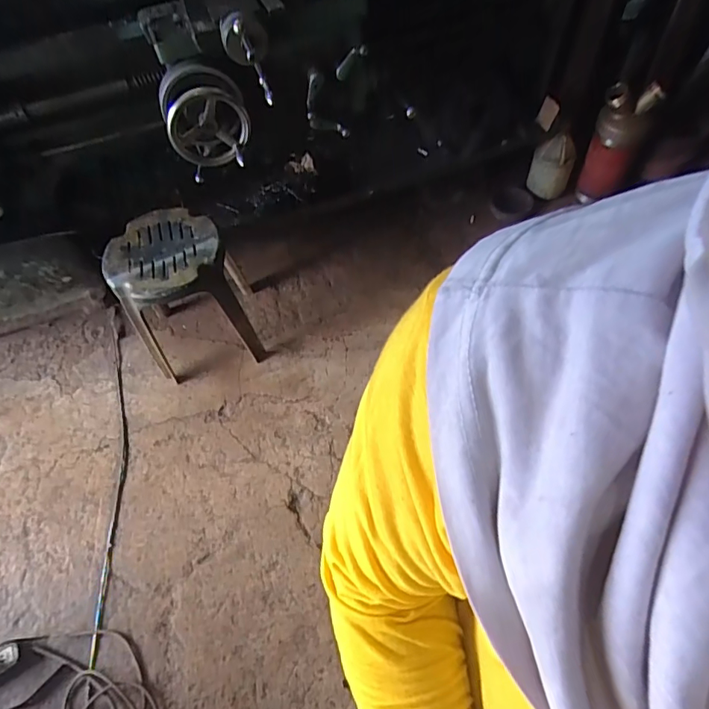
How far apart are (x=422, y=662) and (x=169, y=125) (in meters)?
1.17

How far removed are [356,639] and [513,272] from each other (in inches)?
10.82

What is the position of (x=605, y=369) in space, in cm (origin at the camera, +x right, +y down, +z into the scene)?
(7.9, 0.5, 15.8)

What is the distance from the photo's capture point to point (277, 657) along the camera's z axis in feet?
3.96

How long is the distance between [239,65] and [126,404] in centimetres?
105.9

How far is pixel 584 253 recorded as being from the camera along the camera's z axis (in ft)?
0.59

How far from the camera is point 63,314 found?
1.77m

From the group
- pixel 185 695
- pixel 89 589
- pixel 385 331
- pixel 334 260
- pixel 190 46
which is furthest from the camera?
pixel 334 260

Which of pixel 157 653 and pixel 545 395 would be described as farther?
pixel 157 653

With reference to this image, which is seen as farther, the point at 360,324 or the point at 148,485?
the point at 360,324

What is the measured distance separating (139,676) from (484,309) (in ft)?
4.59

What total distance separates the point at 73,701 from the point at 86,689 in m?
0.03

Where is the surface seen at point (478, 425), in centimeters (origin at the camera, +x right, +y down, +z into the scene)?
(4.7, 2.7, 18.8)

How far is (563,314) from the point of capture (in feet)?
0.56

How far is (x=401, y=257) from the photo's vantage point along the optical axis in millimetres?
1692

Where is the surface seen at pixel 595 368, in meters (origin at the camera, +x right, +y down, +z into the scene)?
(0.077, 0.004, 0.159)

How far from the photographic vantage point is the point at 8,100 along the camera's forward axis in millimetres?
1127

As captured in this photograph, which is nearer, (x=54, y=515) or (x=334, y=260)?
(x=54, y=515)

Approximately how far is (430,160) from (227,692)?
1657 mm

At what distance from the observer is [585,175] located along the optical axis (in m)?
1.78

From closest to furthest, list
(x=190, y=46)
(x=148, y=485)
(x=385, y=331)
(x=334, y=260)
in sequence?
1. (x=190, y=46)
2. (x=148, y=485)
3. (x=385, y=331)
4. (x=334, y=260)

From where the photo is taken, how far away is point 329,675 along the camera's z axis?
46.50 inches

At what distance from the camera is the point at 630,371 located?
154mm
